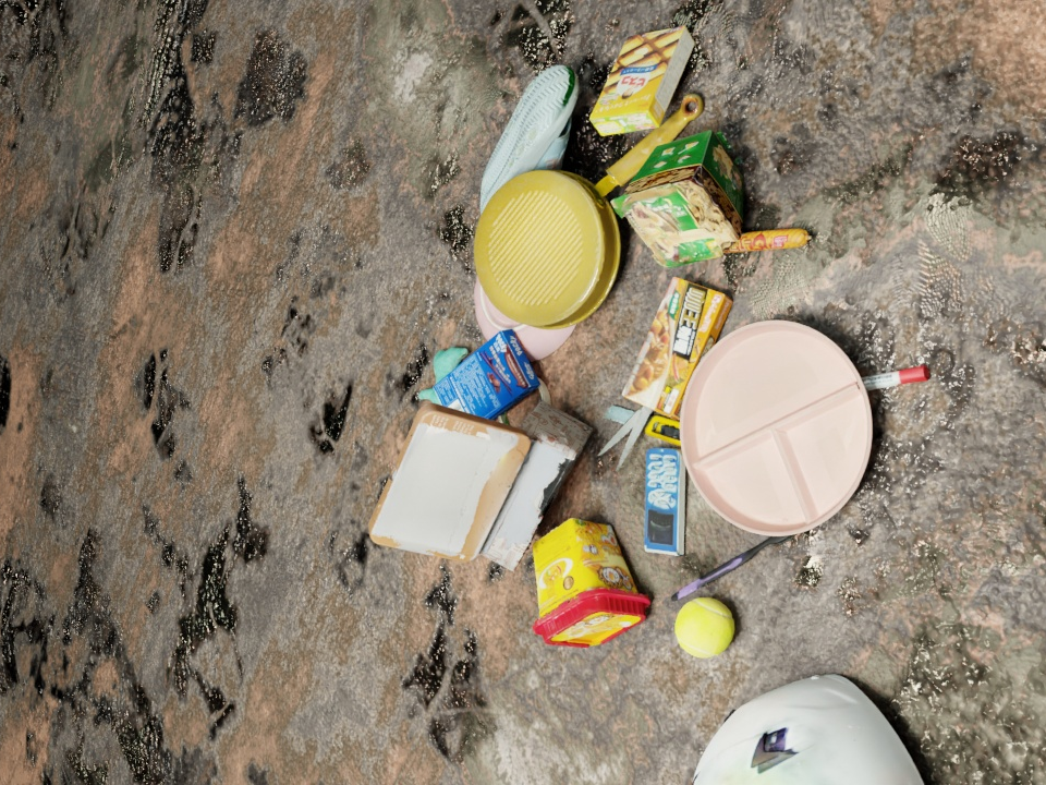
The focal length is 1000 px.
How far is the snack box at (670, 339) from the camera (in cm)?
115.6
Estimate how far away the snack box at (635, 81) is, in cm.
119.4
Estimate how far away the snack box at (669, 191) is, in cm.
112.6
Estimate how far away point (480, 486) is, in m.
1.101
